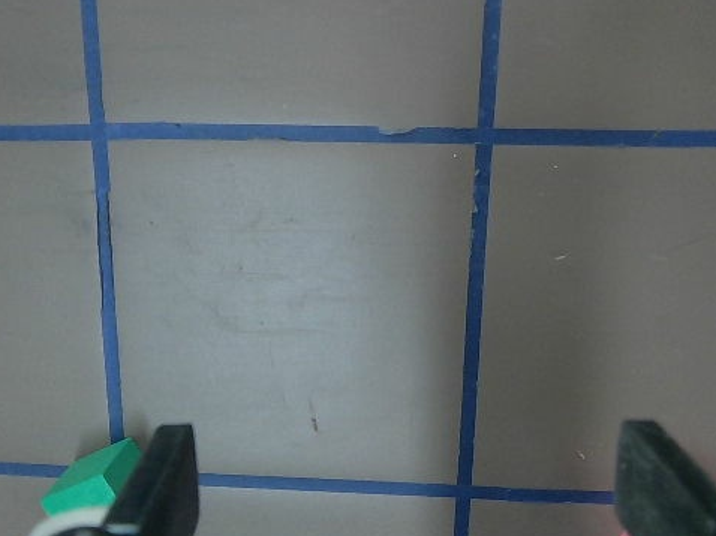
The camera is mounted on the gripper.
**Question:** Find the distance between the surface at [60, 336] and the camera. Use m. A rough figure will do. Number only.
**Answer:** 0.47

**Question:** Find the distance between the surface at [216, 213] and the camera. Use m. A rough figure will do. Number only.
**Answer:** 0.44

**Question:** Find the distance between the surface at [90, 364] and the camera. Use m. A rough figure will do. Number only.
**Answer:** 0.47

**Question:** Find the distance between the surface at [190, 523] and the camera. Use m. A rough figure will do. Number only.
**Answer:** 0.14

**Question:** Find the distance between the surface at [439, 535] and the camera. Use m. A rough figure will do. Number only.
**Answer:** 0.48

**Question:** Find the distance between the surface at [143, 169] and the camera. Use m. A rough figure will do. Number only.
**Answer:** 0.44

